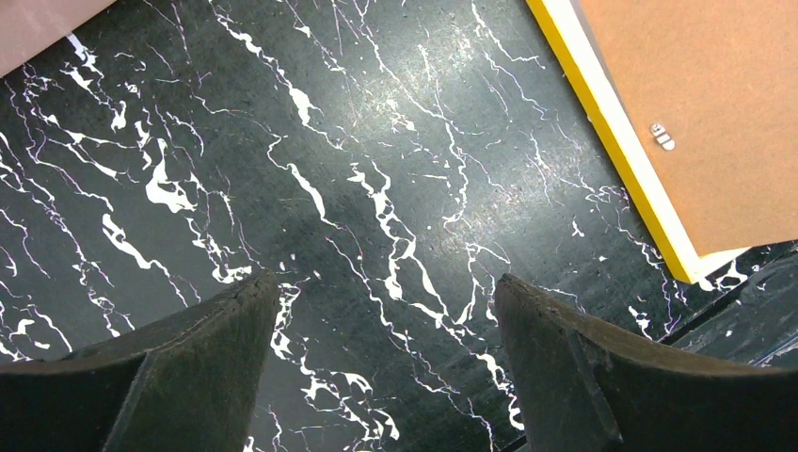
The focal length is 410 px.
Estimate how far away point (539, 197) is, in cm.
33.2
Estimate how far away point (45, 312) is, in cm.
32.2
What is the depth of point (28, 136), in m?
0.299
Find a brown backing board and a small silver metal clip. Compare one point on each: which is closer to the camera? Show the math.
Brown backing board: at (699, 56), depth ≈ 27.0 cm
Small silver metal clip: at (666, 141), depth ≈ 30.7 cm
Compare the depths: 27.0 < 30.7
Closer: brown backing board
